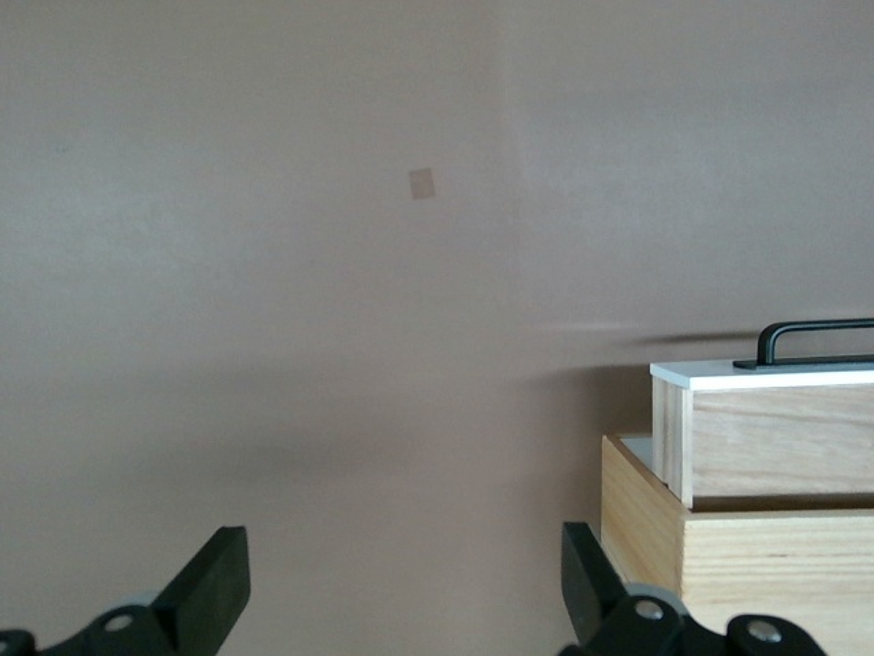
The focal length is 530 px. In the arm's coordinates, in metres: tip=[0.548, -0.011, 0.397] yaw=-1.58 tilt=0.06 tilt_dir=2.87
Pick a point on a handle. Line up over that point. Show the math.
Handle: pixel (766, 354)
Going straight down, the gripper lands at: (437, 337)
Gap right in the image ≈ 0.301 m
Gap up in the image ≈ -0.007 m
Image right, in the arm's axes = (cos(yaw), sin(yaw)) = (cos(-1.58), sin(-1.58)) = (-0.009, -1.000)
Image up, in the arm's axes = (-sin(yaw), cos(yaw)) = (1.000, -0.009)
Move = gap right × image right + gap up × image up = 0.301 × (-0.009, -1.000) + (-0.007) × (1.000, -0.009) = (-0.010, -0.301) m
New position = tip + move = (0.548, -0.011) + (-0.010, -0.301) = (0.538, -0.312) m
Distance to move = √((-0.010)² + (-0.301)²) = 0.301 m
Lined up before the move (within 0.02 m)? 0.301 ≥ 0.02, so no
